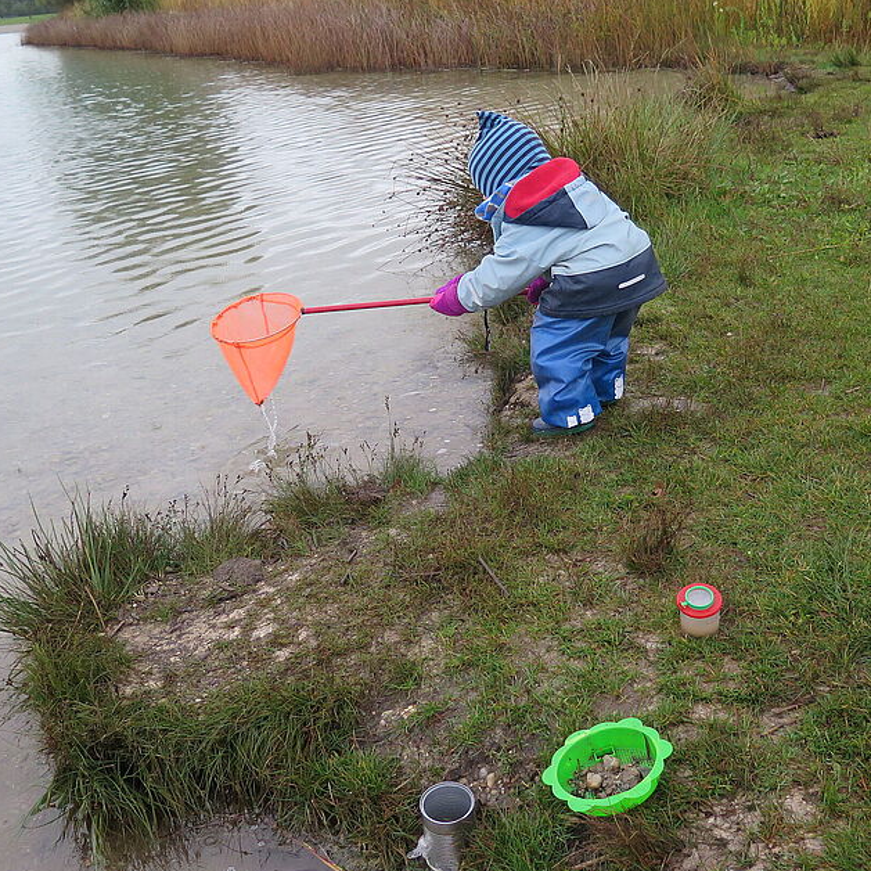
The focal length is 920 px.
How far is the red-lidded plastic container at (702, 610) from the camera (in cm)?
299.0
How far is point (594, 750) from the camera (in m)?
2.59
